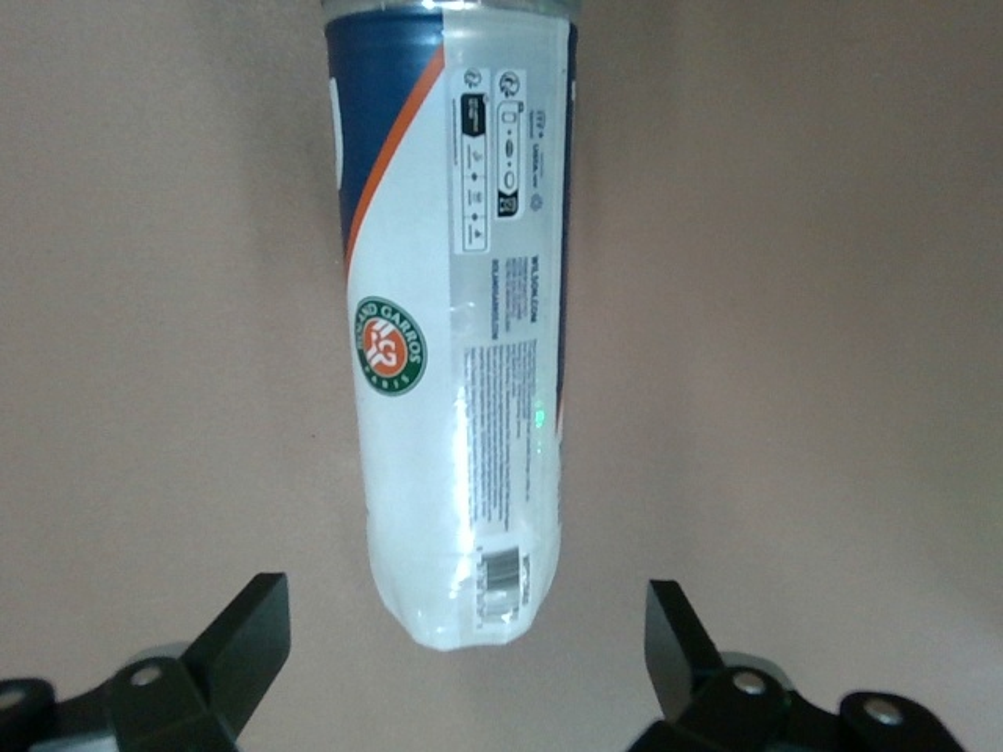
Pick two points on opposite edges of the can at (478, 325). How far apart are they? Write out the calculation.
Real span ≈ 6.6 cm
Endpoints: (350, 325), (563, 325)
Span in pixels = 563 - 350 = 213 px
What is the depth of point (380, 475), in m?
0.20
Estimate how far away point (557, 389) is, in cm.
19.9
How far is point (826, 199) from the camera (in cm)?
25.1
